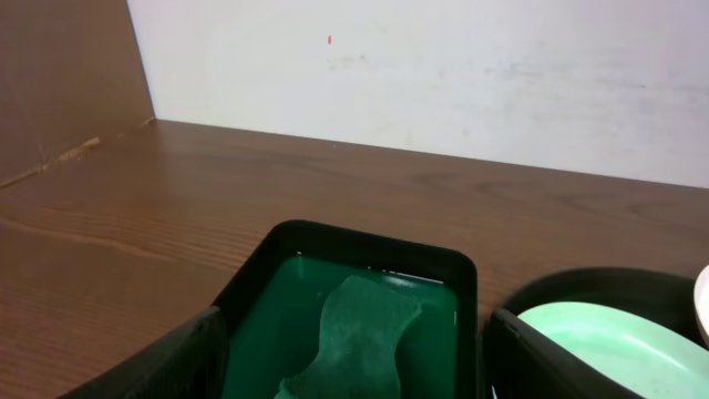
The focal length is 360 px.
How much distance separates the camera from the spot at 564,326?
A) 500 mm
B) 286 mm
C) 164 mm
B) 286 mm
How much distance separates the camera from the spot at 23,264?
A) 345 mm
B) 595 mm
A) 345 mm
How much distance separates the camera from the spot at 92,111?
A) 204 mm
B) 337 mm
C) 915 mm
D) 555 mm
D) 555 mm
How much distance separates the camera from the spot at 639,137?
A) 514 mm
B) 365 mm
A) 514 mm
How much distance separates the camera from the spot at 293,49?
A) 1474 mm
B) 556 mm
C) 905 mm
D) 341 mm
B) 556 mm
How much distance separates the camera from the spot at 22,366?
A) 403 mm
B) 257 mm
B) 257 mm
